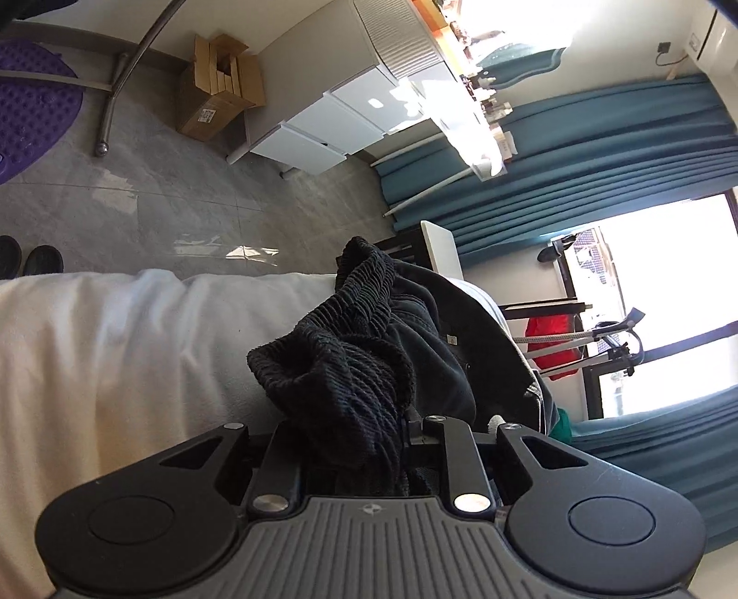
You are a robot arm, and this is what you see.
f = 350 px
Pick the nearer of the point at 313,219 and the point at 641,215.
Answer:
The point at 313,219
What depth would a depth sensor at the camera report for the point at 261,184, in cm?
Answer:
118 cm
Camera distance of the point at 438,260, in cm?
Answer:
134 cm
Depth-wise, the point at 543,94 or the point at 317,56: which comes first?
Answer:
The point at 317,56
What is the depth value of the point at 252,233, in cm?
Answer:
110 cm
Distance between the point at 438,260 and the point at 317,56 please
[cm]
Answer:
88 cm
how far the point at 313,219 from the point at 641,215
[cm]
Answer:
208 cm
how far is the point at 252,233 from the point at 261,184 in real life
[cm]
Answer:
23 cm
